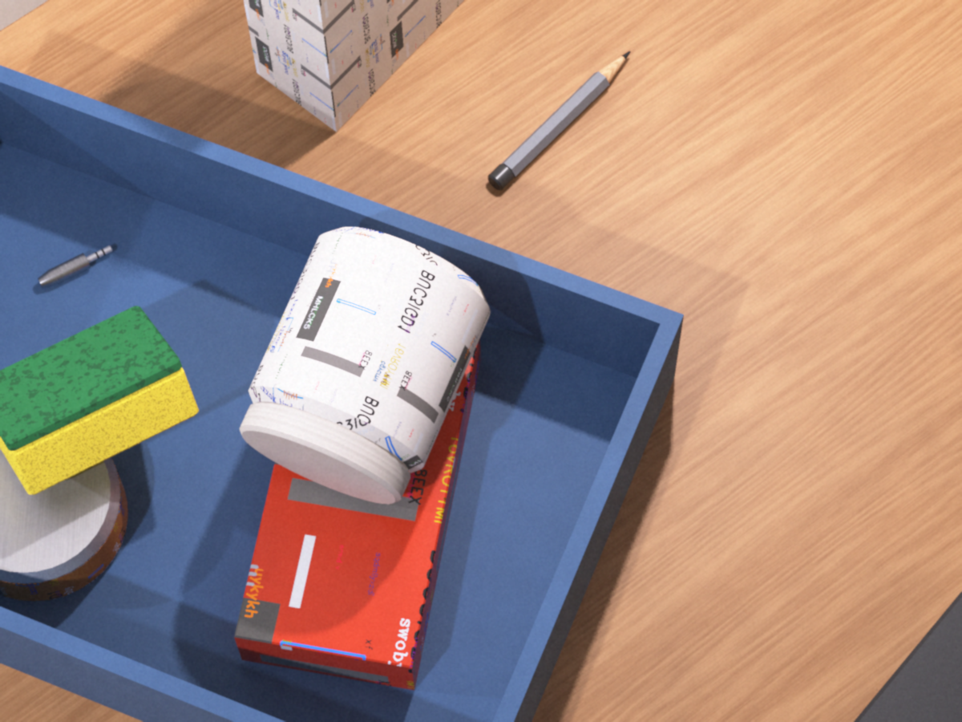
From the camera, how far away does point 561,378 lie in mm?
1259

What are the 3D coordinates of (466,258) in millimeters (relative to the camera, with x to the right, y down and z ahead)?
(-7, -49, 1214)

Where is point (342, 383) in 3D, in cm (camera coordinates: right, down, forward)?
(-6.1, 1.0, 112.3)

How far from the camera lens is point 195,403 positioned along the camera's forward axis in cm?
118.6

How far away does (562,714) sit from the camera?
1.193m

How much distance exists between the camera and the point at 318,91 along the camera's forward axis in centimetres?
129.2

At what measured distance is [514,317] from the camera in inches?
49.32

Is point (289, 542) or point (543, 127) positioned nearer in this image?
point (289, 542)

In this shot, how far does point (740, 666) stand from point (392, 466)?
0.661 feet

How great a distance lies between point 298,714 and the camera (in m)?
1.192

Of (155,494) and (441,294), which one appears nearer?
(441,294)

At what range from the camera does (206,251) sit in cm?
129.0

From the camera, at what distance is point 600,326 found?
4.010 feet

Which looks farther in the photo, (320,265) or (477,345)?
(477,345)

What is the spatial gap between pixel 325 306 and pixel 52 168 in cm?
24.1

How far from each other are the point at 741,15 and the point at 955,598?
33.7 cm

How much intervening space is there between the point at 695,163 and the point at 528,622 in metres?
0.264
